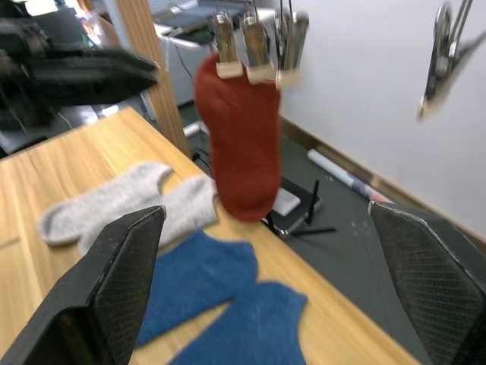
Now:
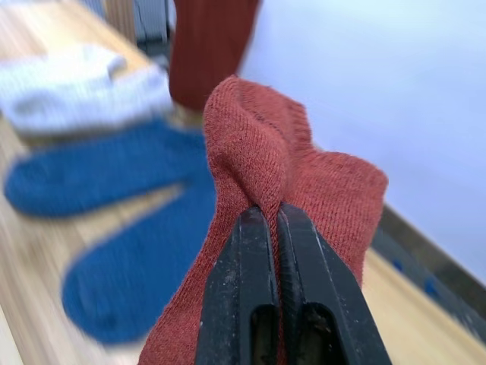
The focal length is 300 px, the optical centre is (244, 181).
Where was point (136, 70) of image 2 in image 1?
[182, 180]
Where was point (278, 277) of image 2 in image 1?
on the gripper
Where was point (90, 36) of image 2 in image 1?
[144, 147]
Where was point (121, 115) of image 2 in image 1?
[171, 231]
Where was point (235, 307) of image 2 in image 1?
on the gripper
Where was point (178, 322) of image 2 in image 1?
on the gripper
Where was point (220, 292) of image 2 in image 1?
on the gripper
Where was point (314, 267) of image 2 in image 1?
on the gripper
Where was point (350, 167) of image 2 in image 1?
moved
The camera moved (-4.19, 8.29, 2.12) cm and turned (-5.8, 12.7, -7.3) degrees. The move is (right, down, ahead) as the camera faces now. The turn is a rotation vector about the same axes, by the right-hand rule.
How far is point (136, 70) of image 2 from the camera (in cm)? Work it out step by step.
In image 1: (182, 180)
Lens distortion: small
Without the rotation = (182, 180) rotated by (5.8, -12.7, 7.3) degrees = (110, 135)
Parallax in y = 135 − 70 = 65 px
Pixels from centre = 135 − 181 = -46 px
Depth = (focal length × move down − pixels from centre × move ahead) ÷ parallax = (300 × 8.29 − (-46) × 2.12) ÷ 65 = (2487 − (-97.52)) ÷ 65 = 2584.52 ÷ 65 = 39.8 cm
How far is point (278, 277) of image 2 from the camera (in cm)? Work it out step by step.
In image 1: it moves with the camera, so can't triangulate
Estimated depth ≈ 7.3 cm
